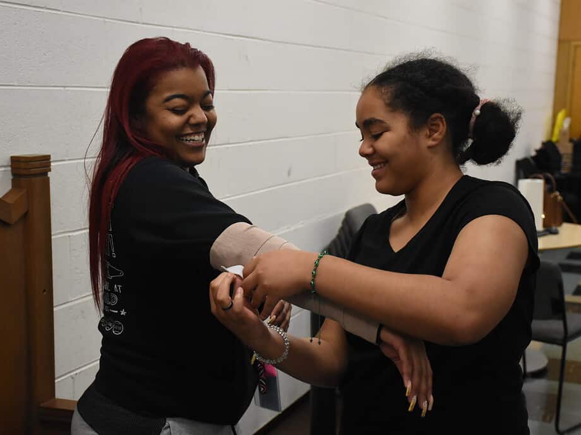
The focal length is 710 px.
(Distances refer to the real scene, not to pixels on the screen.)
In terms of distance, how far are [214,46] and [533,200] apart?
7.21 ft

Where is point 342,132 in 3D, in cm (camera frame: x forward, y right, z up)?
(374, 27, 44)

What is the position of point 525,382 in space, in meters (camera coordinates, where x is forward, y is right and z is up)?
(3.82, 1.25, -0.88)

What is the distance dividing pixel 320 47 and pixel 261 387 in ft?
7.76

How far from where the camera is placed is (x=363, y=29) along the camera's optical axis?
383 cm

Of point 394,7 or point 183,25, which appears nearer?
point 183,25

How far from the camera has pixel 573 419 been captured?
3.37m

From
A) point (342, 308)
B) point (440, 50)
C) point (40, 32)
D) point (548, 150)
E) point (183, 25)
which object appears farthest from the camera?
point (548, 150)

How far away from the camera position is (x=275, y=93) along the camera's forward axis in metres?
3.05

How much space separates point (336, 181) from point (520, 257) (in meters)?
2.64

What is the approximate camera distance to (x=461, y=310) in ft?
3.34

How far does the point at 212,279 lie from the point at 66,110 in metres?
1.03

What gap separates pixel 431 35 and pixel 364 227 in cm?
376

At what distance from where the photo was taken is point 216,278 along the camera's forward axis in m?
1.09

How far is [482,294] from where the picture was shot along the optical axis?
1034mm

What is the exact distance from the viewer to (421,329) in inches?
40.5

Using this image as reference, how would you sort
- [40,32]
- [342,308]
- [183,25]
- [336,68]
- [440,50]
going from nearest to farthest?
[342,308] < [40,32] < [183,25] < [336,68] < [440,50]

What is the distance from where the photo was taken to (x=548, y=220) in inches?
166

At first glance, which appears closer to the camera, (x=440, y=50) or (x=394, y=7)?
(x=394, y=7)

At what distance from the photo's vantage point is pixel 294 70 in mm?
3197

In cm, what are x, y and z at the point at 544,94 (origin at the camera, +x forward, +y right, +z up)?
(928, 329, 159)

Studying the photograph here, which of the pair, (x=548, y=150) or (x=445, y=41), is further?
(x=548, y=150)

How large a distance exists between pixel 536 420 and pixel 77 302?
231 centimetres
